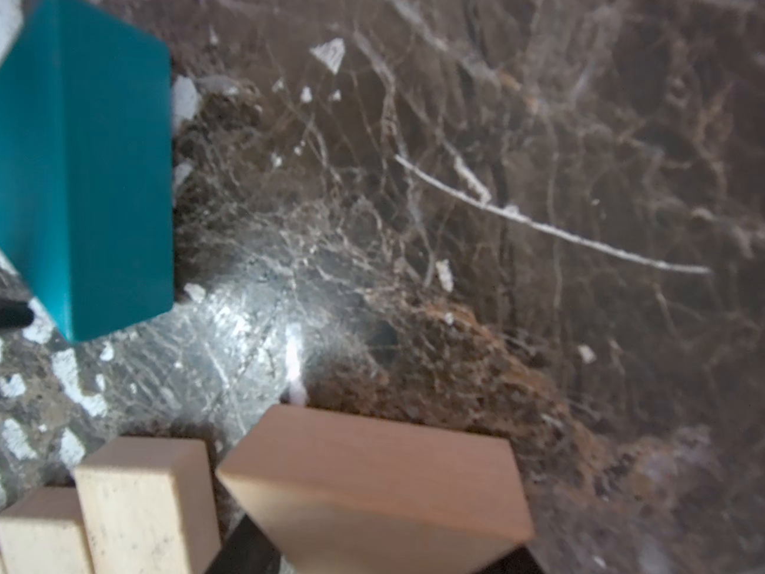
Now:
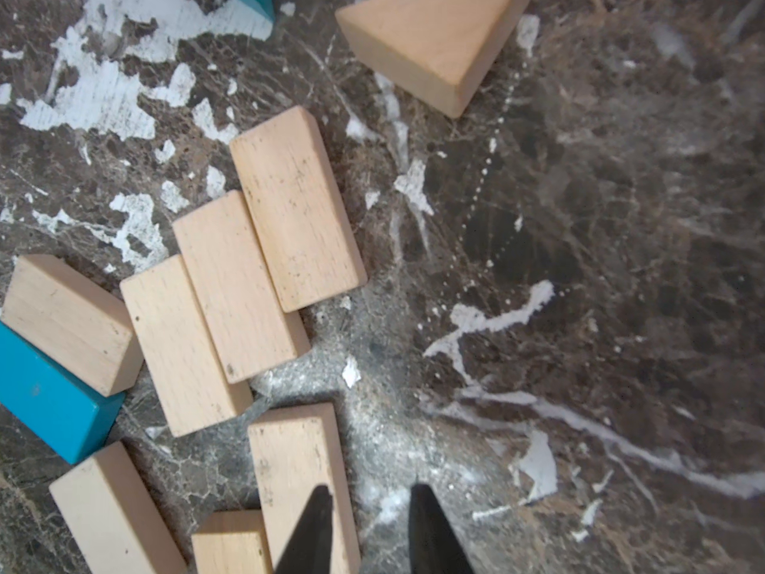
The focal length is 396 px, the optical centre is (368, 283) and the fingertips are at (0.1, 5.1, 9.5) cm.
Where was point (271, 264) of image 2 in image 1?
out of view
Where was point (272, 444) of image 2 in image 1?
out of view
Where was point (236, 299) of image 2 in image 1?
out of view
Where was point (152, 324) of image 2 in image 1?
out of view
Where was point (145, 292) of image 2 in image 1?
out of view
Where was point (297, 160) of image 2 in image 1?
[157, 534]
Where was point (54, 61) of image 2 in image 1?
out of view
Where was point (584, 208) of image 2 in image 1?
out of view
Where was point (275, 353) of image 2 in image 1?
out of view
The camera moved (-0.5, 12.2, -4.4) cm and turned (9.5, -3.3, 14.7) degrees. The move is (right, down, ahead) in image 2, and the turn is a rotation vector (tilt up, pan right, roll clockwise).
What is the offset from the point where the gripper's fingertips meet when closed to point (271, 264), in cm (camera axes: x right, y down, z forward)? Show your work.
In image 1: out of view, so can't triangulate
Depth by eye: about 13.7 cm
Right of the camera = (x - centre x) * depth / focal length = (271 - 368) * 13.7 / 396 = -3.4 cm
Down from the camera = (y - centre y) * depth / focal length = (264 - 283) * 13.7 / 396 = -0.7 cm
From the fingertips = (right, down, depth) - fingertips = (-3.4, -0.7, 13.7) - (0.1, 5.1, 9.5) = (-3.5, -5.8, 4.2) cm
If I closed now, would that point be between the fingertips? no
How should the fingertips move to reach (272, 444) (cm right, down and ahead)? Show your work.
In image 1: out of view, so can't triangulate
Depth by eye: about 14.1 cm
Right of the camera: about -3.4 cm
Down from the camera: about 5.4 cm
From the fingertips = (right, down, depth) - fingertips = (-3.4, 5.4, 14.1) - (0.1, 5.1, 9.5) = (-3.5, 0.3, 4.6) cm
If I closed now, would that point be between the fingertips? no
